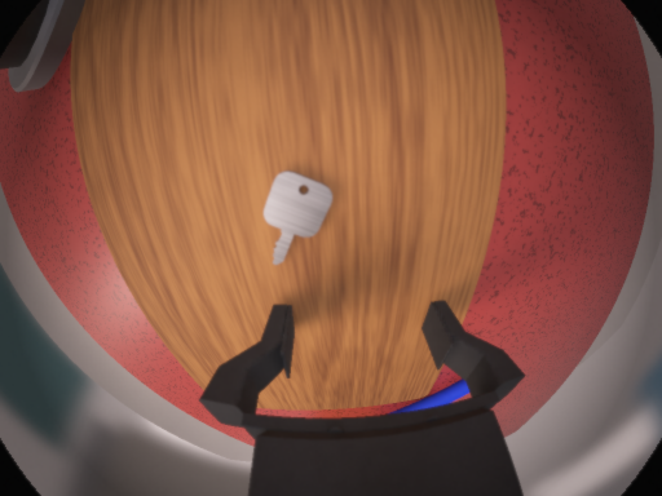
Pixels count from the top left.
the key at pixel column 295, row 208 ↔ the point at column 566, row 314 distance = 28 cm
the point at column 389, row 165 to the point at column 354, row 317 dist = 8 cm
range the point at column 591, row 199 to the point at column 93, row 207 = 32 cm
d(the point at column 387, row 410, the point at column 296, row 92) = 27 cm
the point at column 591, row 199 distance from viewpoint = 9 cm
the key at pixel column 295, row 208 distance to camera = 9 cm
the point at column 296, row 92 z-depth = 7 cm
